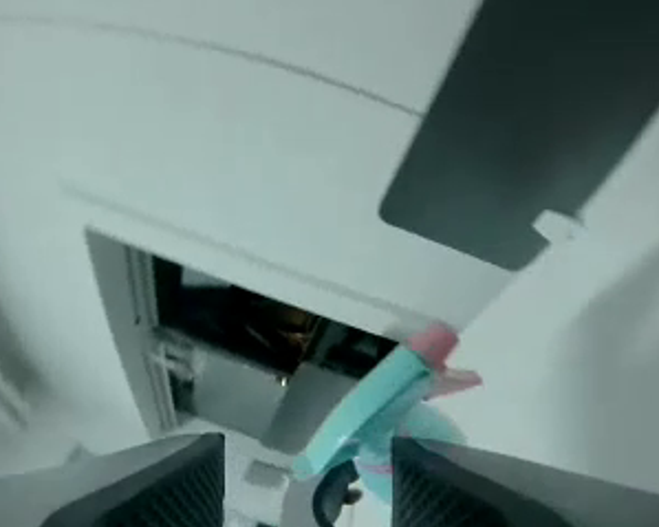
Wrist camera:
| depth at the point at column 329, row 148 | 25 inches |
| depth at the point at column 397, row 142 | 23 inches |
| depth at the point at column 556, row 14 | 9 inches |
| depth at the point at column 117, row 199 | 31 inches |
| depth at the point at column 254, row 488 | 80 inches |
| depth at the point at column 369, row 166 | 25 inches |
